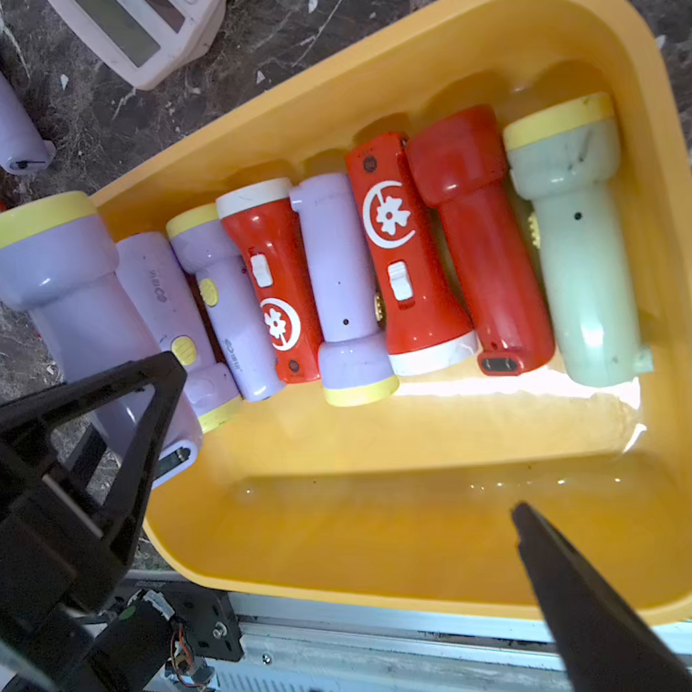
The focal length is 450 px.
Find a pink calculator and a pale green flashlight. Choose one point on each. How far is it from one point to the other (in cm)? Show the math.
Pink calculator: at (125, 14), depth ≈ 29.4 cm
Pale green flashlight: at (576, 257), depth ≈ 19.9 cm
Difference across the image ≈ 29.7 cm
Depth difference = 29.4 - 19.9 = 9.5 cm
Distance = √(difference across the image² + depth difference²) = √(29.7² + 9.5²) = 31.2 cm
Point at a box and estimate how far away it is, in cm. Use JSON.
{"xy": [429, 518], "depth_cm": 26.8}
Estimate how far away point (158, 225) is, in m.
0.314
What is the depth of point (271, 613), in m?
0.381
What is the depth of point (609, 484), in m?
0.236
